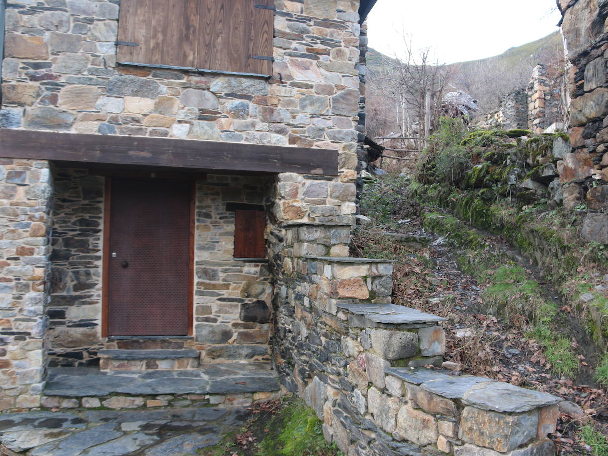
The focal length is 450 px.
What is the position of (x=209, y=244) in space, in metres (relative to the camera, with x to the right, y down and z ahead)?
(-1.19, 0.20, 5.75)

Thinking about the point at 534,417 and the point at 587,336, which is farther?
the point at 587,336

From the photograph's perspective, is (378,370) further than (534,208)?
No

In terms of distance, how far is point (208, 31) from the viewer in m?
4.98

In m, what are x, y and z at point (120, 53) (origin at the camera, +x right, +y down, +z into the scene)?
(-1.91, -1.82, 4.76)

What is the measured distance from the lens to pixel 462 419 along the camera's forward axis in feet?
7.50

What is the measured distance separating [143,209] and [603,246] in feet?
17.4

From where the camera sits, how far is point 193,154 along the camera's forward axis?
4855mm

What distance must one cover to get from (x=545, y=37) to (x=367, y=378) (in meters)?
34.3

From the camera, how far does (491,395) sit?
2301 mm

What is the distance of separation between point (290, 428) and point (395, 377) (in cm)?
179

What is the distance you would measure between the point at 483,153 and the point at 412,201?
1.48m

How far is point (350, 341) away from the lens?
340 cm

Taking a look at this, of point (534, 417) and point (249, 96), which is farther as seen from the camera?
point (249, 96)

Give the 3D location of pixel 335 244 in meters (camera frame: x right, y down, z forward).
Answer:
(0.33, 0.16, 4.55)

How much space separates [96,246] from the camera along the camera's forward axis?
5597mm

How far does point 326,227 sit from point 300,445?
1982 mm

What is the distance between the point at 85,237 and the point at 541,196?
5.79 meters

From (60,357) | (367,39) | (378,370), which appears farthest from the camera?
(367,39)

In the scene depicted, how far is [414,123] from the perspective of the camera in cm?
1295

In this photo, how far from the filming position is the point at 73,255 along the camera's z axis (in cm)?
552

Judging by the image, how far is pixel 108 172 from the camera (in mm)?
5564

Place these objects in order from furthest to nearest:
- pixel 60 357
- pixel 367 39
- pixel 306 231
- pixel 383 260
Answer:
1. pixel 367 39
2. pixel 60 357
3. pixel 306 231
4. pixel 383 260
